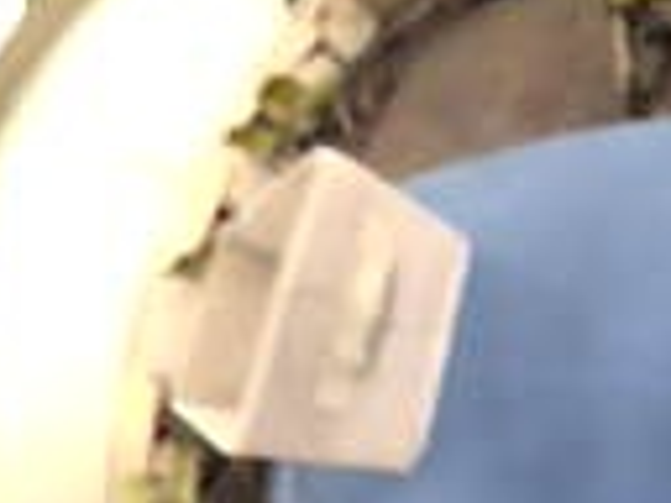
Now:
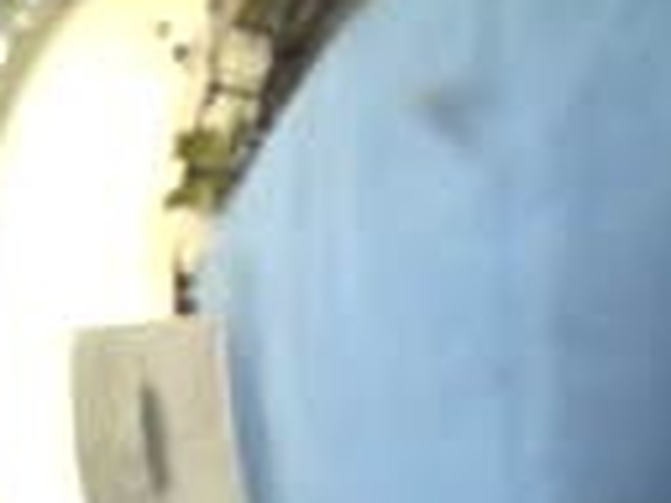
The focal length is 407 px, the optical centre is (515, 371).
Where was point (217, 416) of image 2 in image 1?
[452, 330]
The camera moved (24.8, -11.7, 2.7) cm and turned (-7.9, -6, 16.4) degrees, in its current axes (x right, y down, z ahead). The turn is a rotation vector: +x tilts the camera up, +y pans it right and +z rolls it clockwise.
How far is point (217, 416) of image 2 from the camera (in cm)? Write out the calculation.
Match in image 1: (452, 330)
Lens distortion: too large to triangulate
Depth: about 33.0 cm
